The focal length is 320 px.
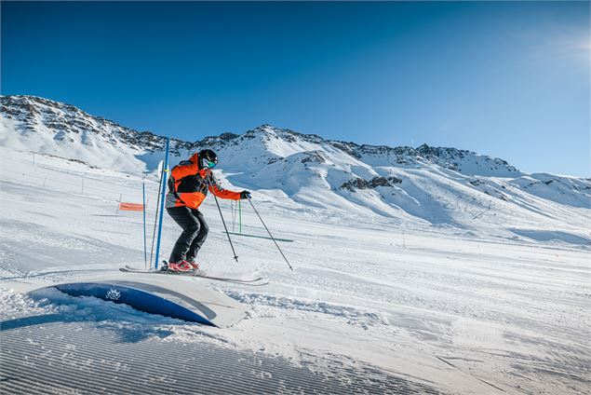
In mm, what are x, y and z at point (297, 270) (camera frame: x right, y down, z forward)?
(36, 1395, 6035)

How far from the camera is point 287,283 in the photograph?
15.8 ft

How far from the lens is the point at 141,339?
2.29 m

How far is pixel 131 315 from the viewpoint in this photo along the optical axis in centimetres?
265

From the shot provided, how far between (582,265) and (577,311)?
11.9 meters

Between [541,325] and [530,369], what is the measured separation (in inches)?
65.0

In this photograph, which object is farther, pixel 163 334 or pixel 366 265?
pixel 366 265

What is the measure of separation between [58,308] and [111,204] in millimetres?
19054

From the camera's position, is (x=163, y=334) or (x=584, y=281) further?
(x=584, y=281)

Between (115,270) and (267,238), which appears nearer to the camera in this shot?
(115,270)

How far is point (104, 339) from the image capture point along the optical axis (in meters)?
2.24

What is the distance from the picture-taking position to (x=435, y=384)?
83.4 inches

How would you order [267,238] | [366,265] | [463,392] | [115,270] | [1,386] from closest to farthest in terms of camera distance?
[1,386] → [463,392] → [115,270] → [366,265] → [267,238]

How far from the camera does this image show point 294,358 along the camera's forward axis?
2.27 metres

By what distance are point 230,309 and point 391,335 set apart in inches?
60.8

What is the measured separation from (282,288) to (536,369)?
9.37ft

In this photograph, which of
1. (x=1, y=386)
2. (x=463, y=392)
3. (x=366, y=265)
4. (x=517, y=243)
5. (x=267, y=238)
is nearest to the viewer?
(x=1, y=386)

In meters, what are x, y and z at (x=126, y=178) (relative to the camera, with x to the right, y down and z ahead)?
(-28.89, -3.25, 53.91)

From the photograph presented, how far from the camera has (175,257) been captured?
193 inches

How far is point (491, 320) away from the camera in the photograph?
3859 millimetres

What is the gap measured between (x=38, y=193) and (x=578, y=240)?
219 feet

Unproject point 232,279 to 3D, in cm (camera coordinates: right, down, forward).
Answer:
(-94, 120, 468)

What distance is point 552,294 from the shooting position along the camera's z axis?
229 inches
